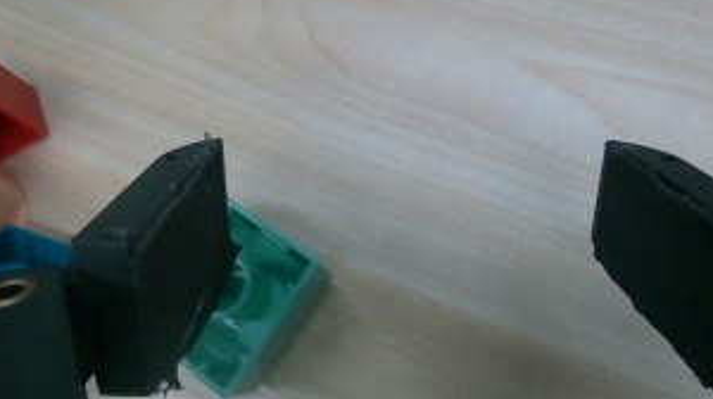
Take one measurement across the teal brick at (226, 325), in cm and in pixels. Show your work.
Physical span ≈ 3.5 cm
Opposite edges: (195, 373), (284, 239)
Span in the image = sqrt((284 - 195)^2 + (373 - 239)^2) = 161 px
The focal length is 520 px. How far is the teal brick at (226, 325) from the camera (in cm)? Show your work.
Distance = focal length * physical span / span in the image = 520 * 3.5 / 161 = 11.3 cm
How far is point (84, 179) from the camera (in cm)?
14.6
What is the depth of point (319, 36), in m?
0.157
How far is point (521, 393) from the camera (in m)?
0.113
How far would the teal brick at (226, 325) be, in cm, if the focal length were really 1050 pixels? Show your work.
Distance = focal length * physical span / span in the image = 1050 * 3.5 / 161 = 22.8 cm
